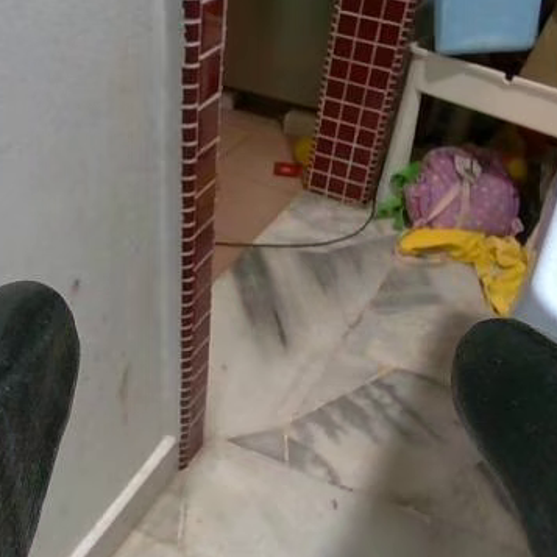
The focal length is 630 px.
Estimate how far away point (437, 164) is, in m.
1.476
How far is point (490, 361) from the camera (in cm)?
9.8
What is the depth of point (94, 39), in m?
0.494
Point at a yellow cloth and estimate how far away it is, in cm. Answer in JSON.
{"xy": [500, 262], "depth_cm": 143.7}
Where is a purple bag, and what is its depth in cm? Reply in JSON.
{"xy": [462, 189], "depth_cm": 144.9}
